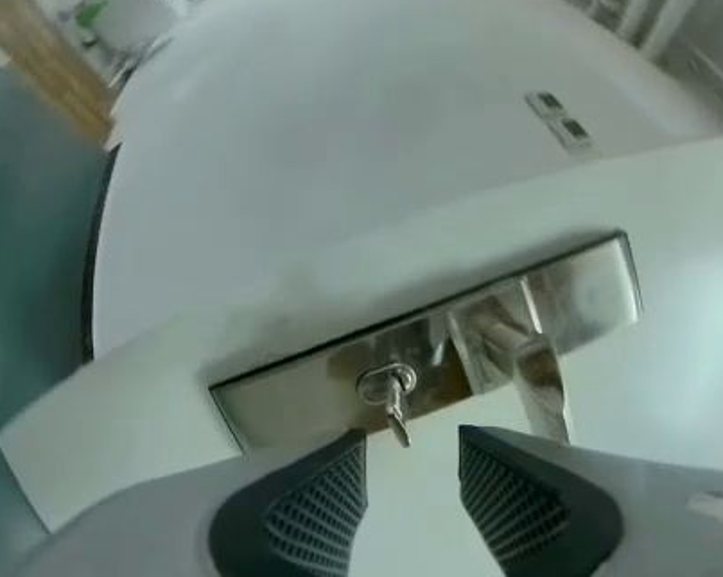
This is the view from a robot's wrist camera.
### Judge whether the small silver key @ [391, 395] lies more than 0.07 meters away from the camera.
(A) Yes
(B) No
A

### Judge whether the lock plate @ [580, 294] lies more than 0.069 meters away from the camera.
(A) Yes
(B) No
A

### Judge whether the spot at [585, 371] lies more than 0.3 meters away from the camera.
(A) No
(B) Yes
A

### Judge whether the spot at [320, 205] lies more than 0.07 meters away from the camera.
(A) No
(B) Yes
B

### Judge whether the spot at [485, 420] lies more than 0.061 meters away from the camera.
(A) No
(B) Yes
B

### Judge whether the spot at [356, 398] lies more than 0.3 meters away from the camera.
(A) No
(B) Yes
A

